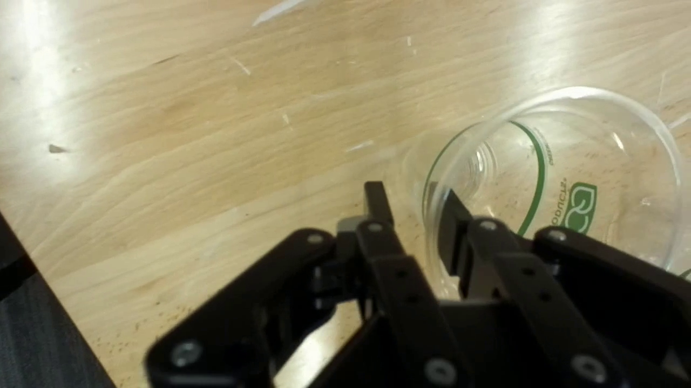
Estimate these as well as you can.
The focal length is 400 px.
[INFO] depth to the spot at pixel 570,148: 236 mm.
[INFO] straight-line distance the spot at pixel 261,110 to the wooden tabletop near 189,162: 50 mm.
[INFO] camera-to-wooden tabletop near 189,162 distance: 226 mm.
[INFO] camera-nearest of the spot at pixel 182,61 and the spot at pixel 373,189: The spot at pixel 373,189.
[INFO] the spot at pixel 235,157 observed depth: 229 mm.
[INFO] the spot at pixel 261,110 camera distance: 227 mm.
